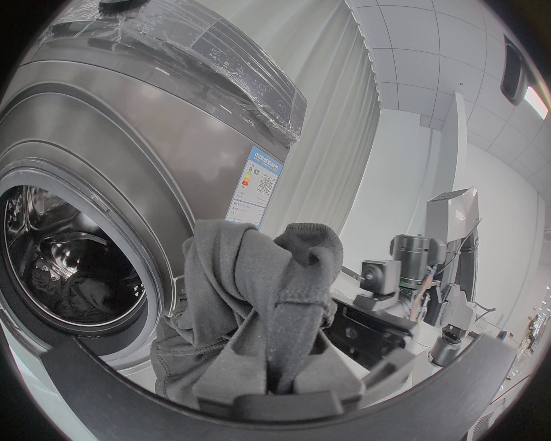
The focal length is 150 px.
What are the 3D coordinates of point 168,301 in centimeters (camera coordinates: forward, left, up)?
(17.4, 15.7, -12.0)

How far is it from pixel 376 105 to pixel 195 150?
8.626 feet

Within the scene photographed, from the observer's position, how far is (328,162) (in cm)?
114.9

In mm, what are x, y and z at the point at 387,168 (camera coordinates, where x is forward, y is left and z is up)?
(1802, -1659, 766)

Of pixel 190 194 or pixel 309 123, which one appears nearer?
pixel 190 194

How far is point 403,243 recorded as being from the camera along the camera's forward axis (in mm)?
144

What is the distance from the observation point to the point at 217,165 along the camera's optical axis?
0.154 m

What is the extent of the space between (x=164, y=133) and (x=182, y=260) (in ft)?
0.487

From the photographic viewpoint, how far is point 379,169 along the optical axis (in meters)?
1.871

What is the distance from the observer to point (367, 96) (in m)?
1.244

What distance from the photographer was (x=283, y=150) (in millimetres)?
211

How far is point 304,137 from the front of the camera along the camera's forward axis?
84.4cm

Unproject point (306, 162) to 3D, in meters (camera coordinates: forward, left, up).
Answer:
(0.942, -0.209, 0.384)

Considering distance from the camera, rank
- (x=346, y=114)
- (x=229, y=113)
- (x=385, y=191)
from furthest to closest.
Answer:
1. (x=385, y=191)
2. (x=346, y=114)
3. (x=229, y=113)

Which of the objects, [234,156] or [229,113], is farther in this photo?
[234,156]

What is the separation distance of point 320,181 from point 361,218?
129.3 cm

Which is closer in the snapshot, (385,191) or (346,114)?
(346,114)

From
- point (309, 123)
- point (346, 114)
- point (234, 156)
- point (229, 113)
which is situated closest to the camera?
point (229, 113)

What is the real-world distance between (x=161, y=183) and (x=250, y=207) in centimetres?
11.8

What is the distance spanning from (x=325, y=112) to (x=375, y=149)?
160.0 centimetres

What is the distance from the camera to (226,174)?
166 millimetres

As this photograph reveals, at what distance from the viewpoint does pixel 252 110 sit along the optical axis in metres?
0.147

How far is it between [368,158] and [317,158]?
1545mm
